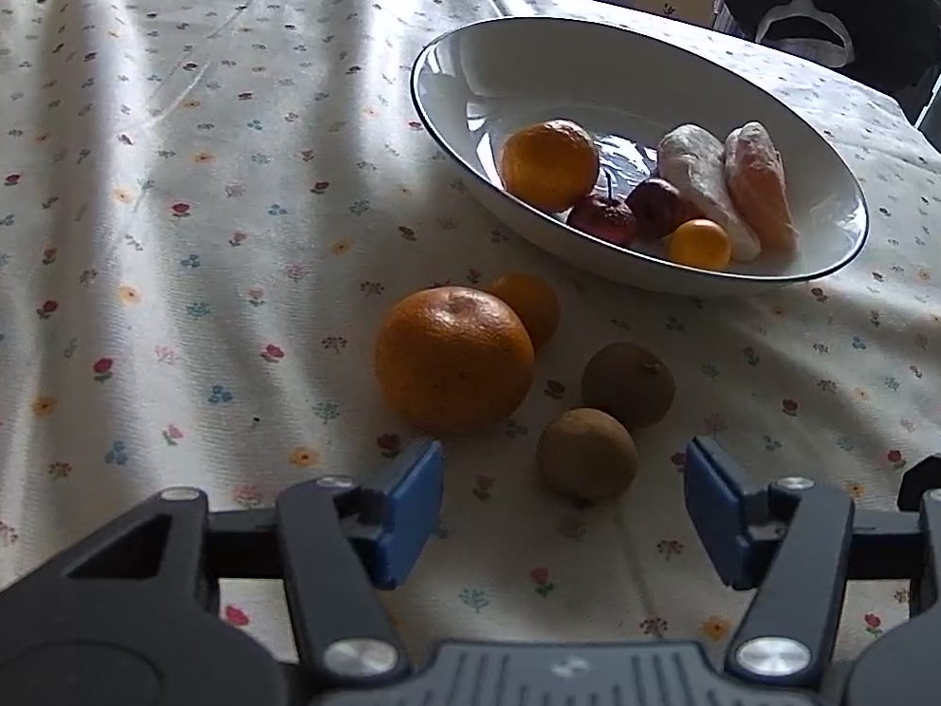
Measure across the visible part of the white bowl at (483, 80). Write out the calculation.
Physical span ~ 19.7 cm
Opposite edges: (412, 70), (859, 249)
Apparent span = sqrt((859 - 412)**2 + (249 - 70)**2) = 482 px
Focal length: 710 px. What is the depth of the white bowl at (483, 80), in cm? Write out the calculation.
Depth = focal length * physical span / apparent span = 710 * 19.7 / 482 = 29.0 cm
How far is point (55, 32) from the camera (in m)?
0.299
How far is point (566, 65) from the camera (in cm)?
35.4
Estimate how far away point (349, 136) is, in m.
0.284
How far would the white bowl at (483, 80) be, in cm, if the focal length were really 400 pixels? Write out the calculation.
Depth = focal length * physical span / apparent span = 400 * 19.7 / 482 = 16.3 cm
